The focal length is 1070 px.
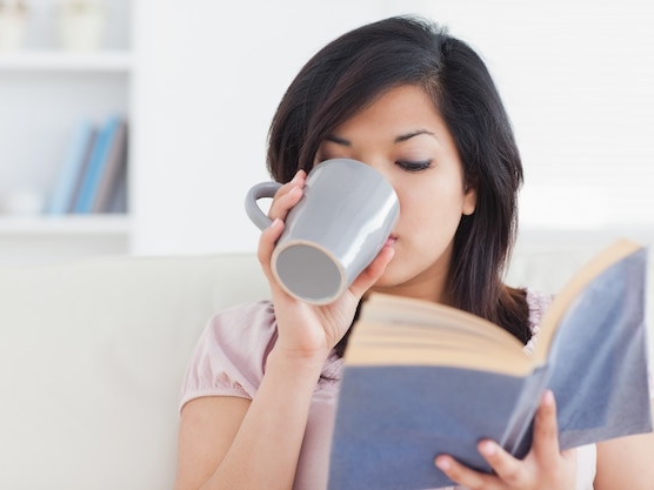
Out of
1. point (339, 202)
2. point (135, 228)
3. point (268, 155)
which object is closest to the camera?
point (339, 202)

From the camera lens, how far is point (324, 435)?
1400 mm

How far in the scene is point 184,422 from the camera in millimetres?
1423

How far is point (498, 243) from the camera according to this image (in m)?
1.55

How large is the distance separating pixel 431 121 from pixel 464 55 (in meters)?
0.15

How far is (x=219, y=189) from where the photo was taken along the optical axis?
11.4 feet

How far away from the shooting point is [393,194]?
1.16 meters

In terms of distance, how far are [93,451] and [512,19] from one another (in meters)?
2.39

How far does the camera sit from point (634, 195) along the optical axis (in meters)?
3.44

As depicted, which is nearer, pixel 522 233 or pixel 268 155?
pixel 268 155

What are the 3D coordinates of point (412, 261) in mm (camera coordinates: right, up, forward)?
(108, -21, 1363)

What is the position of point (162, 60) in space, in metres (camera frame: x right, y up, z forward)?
(-0.52, 0.59, 3.44)

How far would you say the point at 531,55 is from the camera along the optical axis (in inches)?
136

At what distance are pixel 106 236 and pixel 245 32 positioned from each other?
81 cm

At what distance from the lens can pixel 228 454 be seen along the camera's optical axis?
4.31 feet

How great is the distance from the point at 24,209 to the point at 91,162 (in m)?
0.25

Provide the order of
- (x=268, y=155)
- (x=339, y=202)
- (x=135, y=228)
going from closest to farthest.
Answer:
(x=339, y=202), (x=268, y=155), (x=135, y=228)

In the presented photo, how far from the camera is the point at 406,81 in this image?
1.41 m

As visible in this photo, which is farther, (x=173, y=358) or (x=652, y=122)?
(x=652, y=122)

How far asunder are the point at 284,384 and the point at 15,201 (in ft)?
7.51

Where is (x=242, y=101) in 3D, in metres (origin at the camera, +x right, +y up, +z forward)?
(-0.27, 0.46, 3.47)

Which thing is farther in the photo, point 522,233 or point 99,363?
point 522,233

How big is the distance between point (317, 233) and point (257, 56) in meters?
2.49
